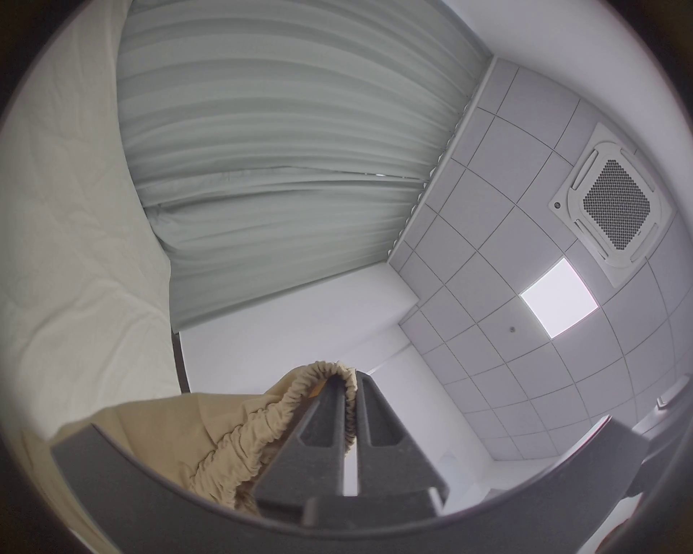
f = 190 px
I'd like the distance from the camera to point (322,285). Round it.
229 cm.
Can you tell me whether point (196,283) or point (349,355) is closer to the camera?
Point (196,283).
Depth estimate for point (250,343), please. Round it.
168 cm.
